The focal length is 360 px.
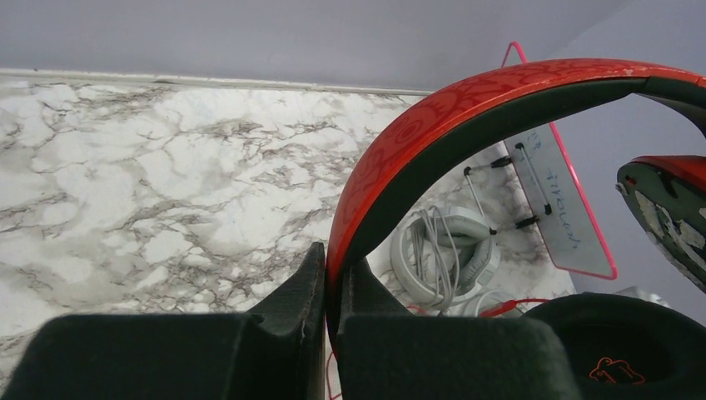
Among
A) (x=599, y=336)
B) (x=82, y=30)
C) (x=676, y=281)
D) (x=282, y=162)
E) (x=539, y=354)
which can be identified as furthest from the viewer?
(x=676, y=281)

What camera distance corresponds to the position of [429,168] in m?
0.100

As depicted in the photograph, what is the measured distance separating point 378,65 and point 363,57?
0.047m

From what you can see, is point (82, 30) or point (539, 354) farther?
point (82, 30)

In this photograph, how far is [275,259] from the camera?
54.7 centimetres

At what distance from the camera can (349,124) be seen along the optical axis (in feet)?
2.296

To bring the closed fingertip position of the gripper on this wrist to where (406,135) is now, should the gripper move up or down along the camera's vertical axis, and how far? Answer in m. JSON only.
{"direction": "up", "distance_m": 0.039}

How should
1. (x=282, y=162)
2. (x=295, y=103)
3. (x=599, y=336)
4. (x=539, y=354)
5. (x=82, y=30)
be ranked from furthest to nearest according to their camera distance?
(x=295, y=103)
(x=282, y=162)
(x=82, y=30)
(x=599, y=336)
(x=539, y=354)

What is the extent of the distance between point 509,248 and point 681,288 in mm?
333

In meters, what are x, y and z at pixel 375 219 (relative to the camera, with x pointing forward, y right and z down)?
(0.106, 0.005, 0.004)

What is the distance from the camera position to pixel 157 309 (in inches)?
17.92

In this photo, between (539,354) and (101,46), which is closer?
(539,354)

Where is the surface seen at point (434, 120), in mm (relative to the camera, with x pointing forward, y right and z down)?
(99, 21, -23)

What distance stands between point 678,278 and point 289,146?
2.665 feet

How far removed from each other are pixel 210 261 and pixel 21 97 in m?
0.318

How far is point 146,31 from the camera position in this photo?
0.481 m

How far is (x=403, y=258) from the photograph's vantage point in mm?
614

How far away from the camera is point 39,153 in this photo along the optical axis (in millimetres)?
450

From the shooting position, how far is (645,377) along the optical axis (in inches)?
6.07

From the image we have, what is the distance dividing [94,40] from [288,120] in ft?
0.951

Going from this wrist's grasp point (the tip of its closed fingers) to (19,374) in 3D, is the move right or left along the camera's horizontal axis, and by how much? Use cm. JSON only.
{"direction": "left", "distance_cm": 2.1}

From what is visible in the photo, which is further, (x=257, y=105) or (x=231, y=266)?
(x=257, y=105)

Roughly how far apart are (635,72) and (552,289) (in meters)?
0.850

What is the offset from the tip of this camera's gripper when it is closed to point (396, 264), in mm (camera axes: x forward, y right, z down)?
(469, 76, 84)

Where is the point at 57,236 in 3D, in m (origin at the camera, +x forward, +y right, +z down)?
(0.432, -0.362, 0.039)

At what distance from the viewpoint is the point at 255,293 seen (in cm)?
51.5

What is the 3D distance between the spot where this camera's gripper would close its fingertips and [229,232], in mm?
420
